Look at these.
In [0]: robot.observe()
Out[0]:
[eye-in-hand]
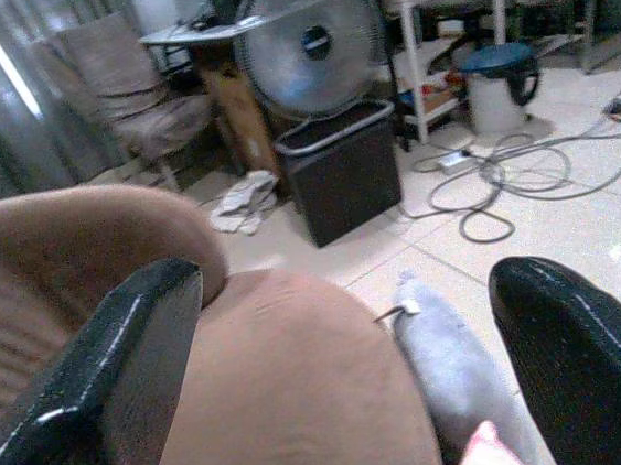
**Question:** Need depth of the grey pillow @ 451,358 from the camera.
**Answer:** 62.2 cm

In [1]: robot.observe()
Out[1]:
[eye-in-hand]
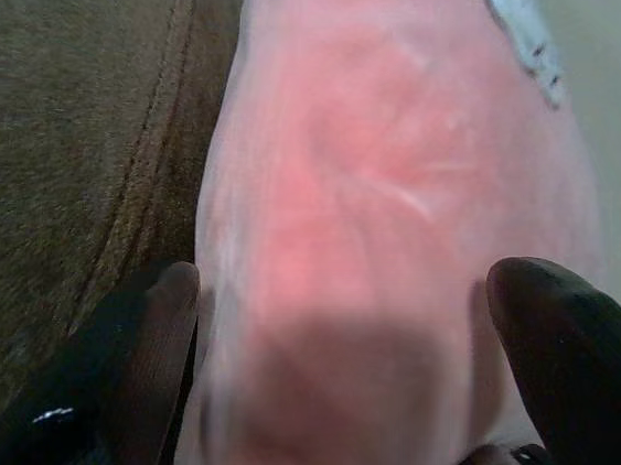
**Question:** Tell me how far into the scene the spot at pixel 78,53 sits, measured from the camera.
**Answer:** 12.9 cm

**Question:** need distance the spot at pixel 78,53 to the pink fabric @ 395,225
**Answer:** 10.0 cm

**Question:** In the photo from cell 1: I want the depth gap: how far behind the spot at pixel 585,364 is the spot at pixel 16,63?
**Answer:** 4.7 cm

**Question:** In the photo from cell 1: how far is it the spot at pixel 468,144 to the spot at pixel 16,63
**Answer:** 12.6 cm

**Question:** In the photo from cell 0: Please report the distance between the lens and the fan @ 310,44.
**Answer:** 134.1 cm

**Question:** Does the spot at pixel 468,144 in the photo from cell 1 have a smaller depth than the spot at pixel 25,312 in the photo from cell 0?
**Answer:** yep

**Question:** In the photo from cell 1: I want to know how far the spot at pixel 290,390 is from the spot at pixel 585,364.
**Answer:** 5.3 cm

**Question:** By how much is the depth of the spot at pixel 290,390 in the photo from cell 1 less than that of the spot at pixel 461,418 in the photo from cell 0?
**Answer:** 47.6 cm

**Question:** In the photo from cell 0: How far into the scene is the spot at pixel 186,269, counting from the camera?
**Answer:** 9.8 cm

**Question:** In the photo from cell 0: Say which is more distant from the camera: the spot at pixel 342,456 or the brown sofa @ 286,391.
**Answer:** the brown sofa @ 286,391

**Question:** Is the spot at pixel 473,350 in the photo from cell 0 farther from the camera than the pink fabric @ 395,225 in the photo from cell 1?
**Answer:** yep

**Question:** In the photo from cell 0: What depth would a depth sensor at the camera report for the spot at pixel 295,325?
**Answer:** 71.2 cm

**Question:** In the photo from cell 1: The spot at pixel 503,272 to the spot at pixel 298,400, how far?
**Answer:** 5.4 cm

